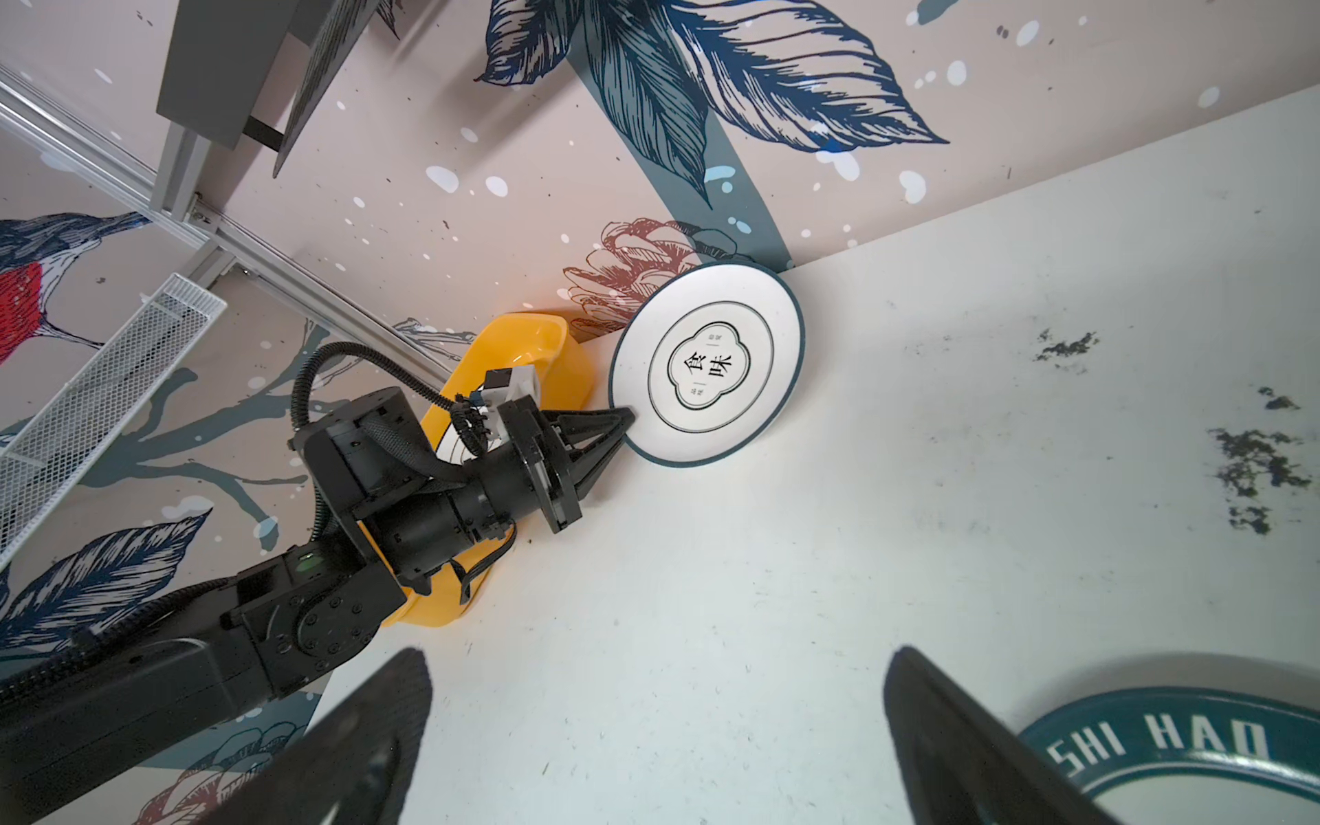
The plate at (712, 345) measures 0.187 m across.
The plate at (712, 345) sits 0.428 m from the camera.
